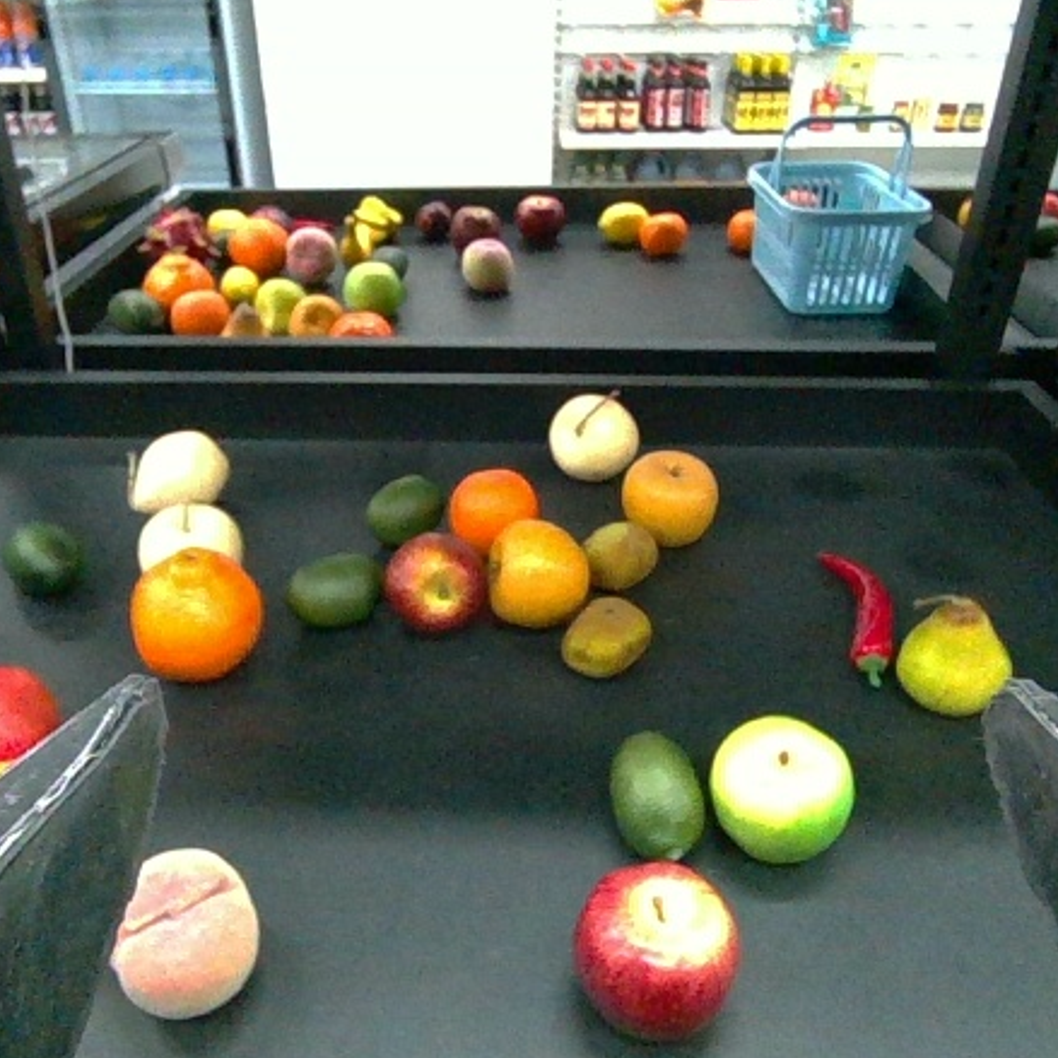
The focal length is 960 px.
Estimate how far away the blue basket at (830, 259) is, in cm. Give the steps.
True size ≈ 26.9 cm
Opposite edges: (757, 220), (931, 210)
Apparent size = √((931 − 757)² + (220 − 210)²) = 174 px
Distance from the camera = focal length × true size ÷ apparent size = 960 × 26.9 ÷ 174 = 148.4 cm
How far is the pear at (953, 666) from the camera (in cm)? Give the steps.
True size ≈ 8.0 cm
Opposite edges: (934, 709), (980, 605)
Apparent size = √((980 − 934)² + (709 − 605)²) = 114 px
Distance from the camera = focal length × true size ÷ apparent size = 960 × 8.0 ÷ 114 = 67.4 cm
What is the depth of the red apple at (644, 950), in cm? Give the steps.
True size ≈ 8.1 cm
Opposite edges: (574, 950), (738, 950)
Apparent size = 738 − 574 = 164 px
Distance from the camera = focal length × true size ÷ apparent size = 960 × 8.1 ÷ 164 = 47.4 cm
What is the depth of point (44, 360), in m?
1.06
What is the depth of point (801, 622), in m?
0.78
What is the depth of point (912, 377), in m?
1.14
